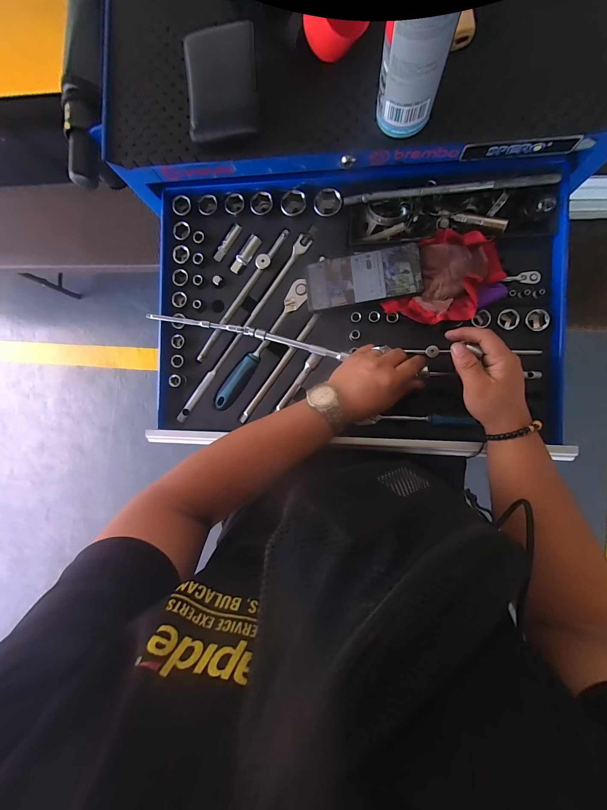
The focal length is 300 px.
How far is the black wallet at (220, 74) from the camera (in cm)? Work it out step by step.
Edge pixels: (217, 26), (225, 140)
Real span across the view ≈ 14.3 cm
Span in the image = √((225 - 217)² + (140 - 26)²) = 114 px
Distance = focal length · real span / span in the image = 300 · 14.3 / 114 = 37.6 cm
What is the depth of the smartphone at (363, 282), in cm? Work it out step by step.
Edge pixels: (306, 288), (421, 268)
Real span across the view ≈ 17.1 cm
Span in the image = √((421 - 306)² + (288 - 268)²) = 117 px
Distance = focal length · real span / span in the image = 300 · 17.1 / 117 = 43.8 cm
